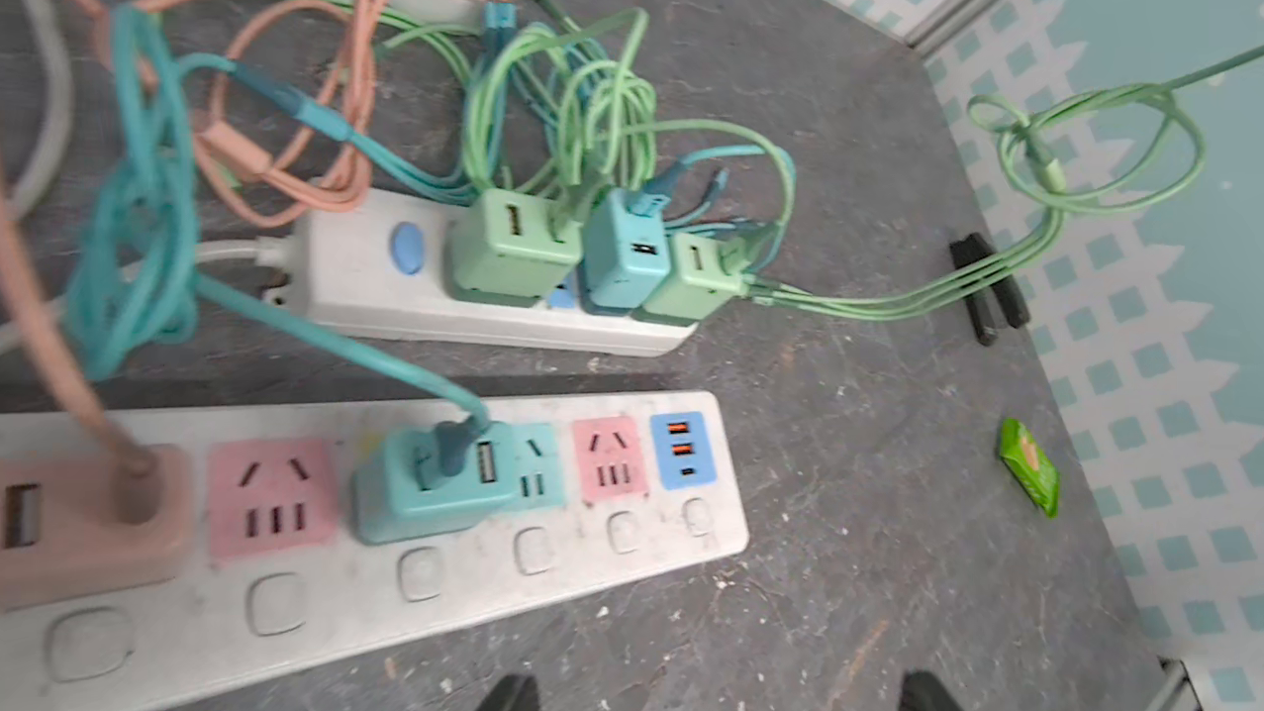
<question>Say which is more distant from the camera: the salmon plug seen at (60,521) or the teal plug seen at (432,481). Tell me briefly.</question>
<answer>Farther: the teal plug</answer>
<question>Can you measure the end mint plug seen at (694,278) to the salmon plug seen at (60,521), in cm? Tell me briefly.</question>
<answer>Roughly 21.8 centimeters in a straight line.</answer>
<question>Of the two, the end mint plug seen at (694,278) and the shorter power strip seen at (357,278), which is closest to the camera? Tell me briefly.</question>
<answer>Pretty sure it's the shorter power strip.</answer>
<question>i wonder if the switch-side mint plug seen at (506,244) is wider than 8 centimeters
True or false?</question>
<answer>False.</answer>
